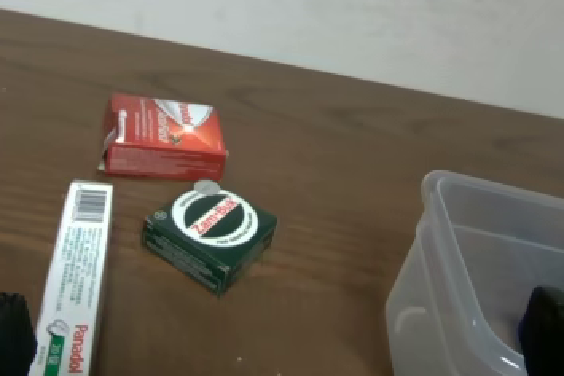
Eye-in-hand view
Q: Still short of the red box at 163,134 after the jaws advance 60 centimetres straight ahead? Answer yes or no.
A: no
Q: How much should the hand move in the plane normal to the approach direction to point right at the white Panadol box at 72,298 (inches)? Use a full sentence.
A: The gripper should go 3.3 inches to the left and 3.6 inches down.
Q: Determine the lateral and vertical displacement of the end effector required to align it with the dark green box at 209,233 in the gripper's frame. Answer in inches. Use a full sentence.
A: The gripper should go 1.3 inches to the left and 4.8 inches down.
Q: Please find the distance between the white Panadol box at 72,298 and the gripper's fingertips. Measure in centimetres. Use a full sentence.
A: The separation between the fingertips and the white Panadol box at 72,298 measures 16.0 centimetres.
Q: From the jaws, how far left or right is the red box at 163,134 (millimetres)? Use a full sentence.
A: The lateral move that lines the hand up with the red box at 163,134 is 76 millimetres to the left.
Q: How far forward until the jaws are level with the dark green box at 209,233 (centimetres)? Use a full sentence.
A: The along-axis distance from the fingertips to the dark green box at 209,233 works out to 18.9 centimetres.
